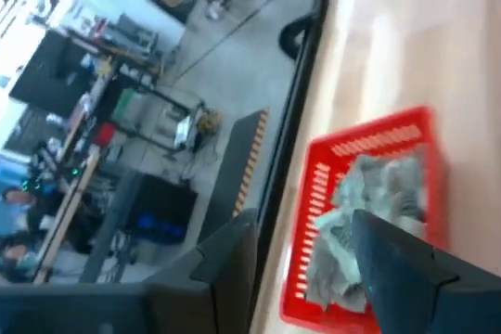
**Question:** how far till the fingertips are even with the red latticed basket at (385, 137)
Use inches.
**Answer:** 5.3 inches

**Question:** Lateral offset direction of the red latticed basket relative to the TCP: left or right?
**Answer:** right

